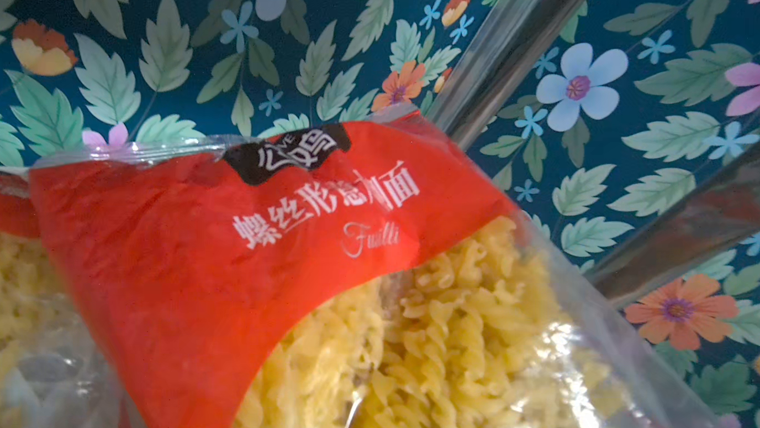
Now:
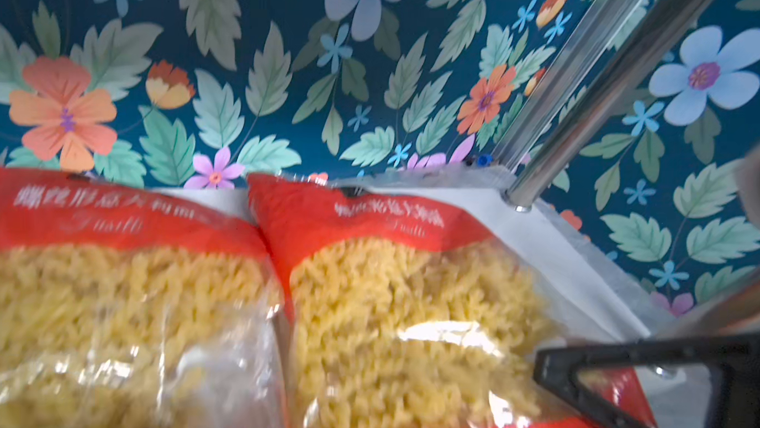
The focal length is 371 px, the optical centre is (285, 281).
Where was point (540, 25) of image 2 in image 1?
[445, 25]
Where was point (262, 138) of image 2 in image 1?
[163, 117]
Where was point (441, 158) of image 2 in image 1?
hidden
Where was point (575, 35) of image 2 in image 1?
[477, 38]
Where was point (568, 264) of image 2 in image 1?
hidden
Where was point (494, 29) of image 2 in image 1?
[402, 23]
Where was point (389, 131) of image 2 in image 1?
[303, 119]
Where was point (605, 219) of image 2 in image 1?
hidden
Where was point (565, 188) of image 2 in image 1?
hidden
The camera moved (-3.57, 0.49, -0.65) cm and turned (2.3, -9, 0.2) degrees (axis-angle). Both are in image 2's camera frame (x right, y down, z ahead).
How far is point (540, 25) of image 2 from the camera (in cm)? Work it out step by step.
Same point in image 1: (445, 25)
Lens distortion: small, but non-square pixels can throw off triangulation
Depth ≈ 44.0 cm
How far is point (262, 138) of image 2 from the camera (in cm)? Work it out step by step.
Same point in image 1: (163, 117)
Lens distortion: small, but non-square pixels can throw off triangulation
Depth ≈ 38.0 cm
